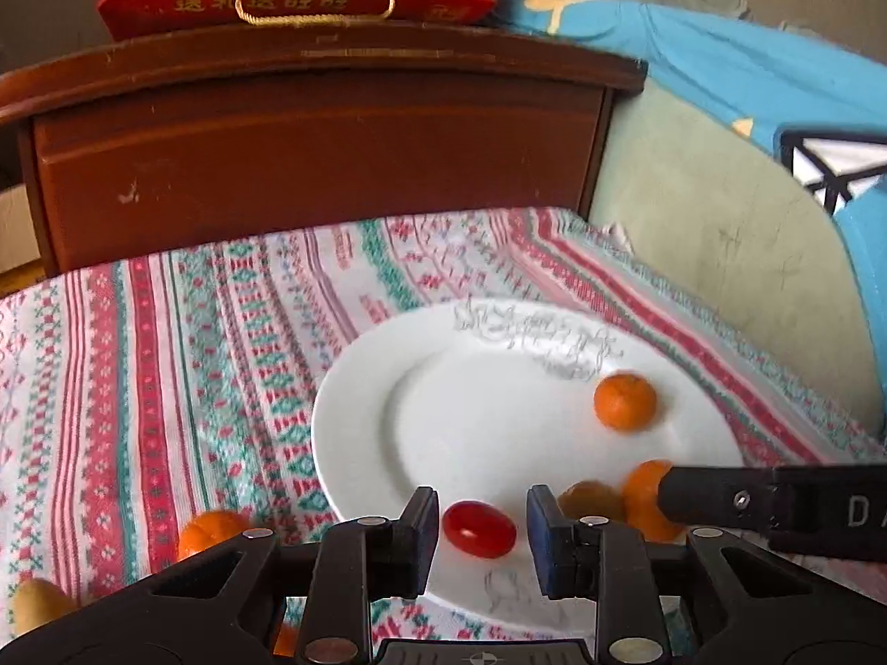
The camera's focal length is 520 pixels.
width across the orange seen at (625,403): 3.1 cm.
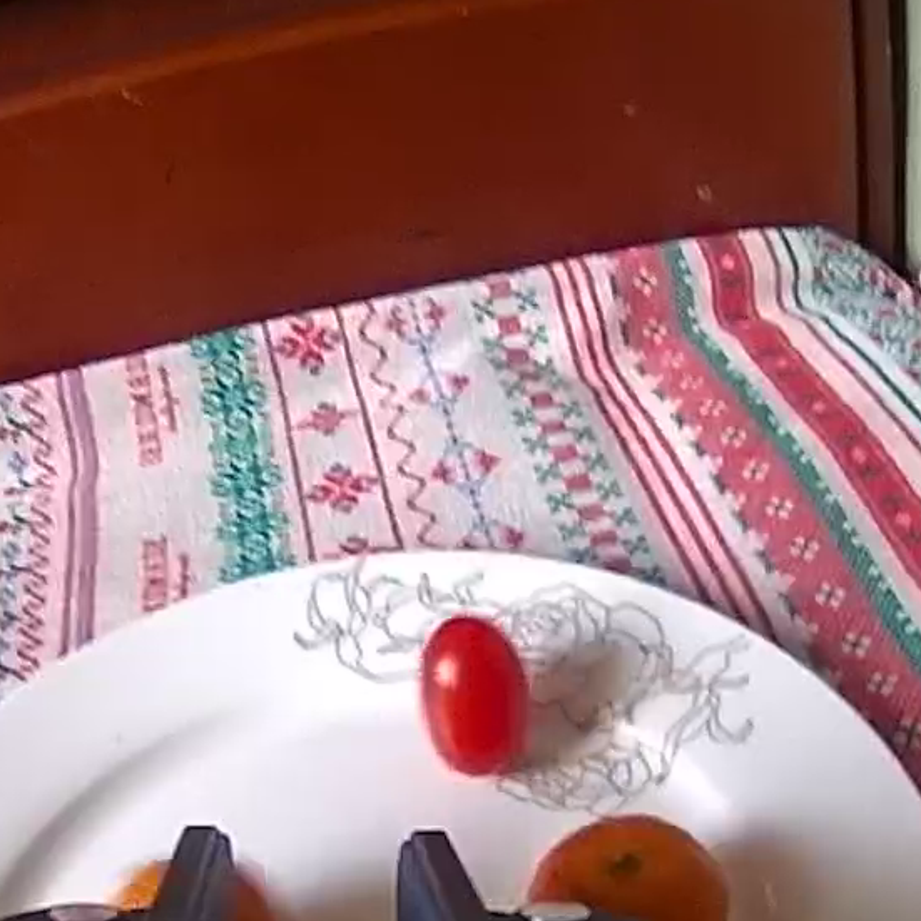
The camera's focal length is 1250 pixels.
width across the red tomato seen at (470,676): 2.0 cm.
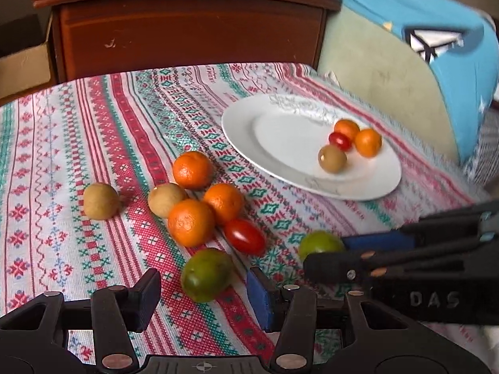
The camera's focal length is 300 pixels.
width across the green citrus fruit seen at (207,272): 3.2 cm.
